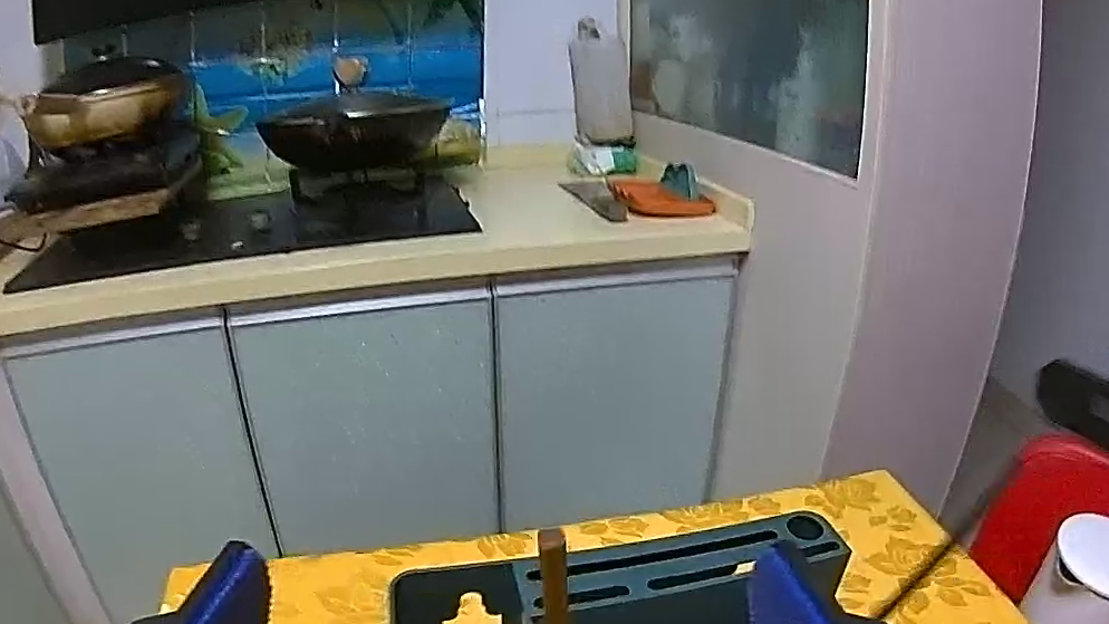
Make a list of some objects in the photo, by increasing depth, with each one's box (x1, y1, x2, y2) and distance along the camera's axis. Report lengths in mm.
black gas stove: [8, 126, 201, 213]; 872 mm
black wok: [255, 92, 451, 174]; 923 mm
black gas stove: [4, 171, 481, 294]; 1079 mm

